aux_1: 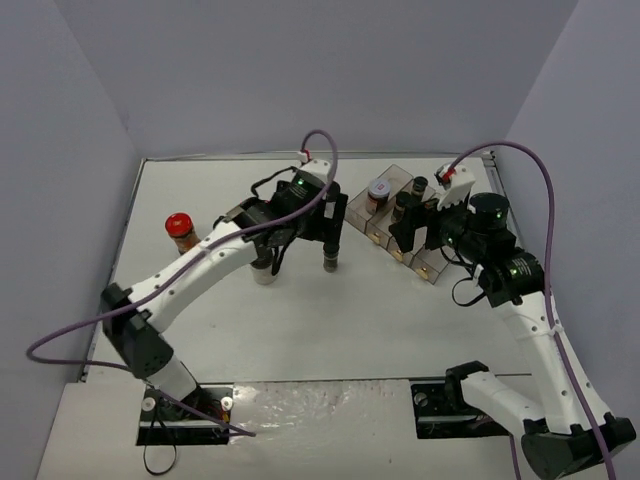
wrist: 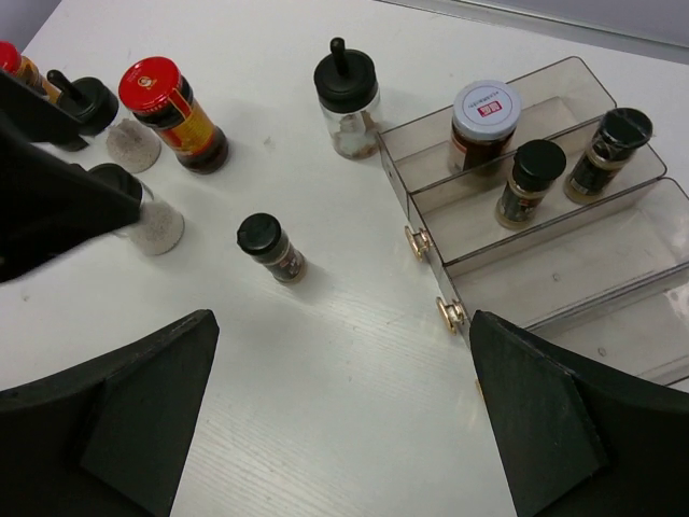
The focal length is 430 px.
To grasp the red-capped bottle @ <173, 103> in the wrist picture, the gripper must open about 5.5 cm.
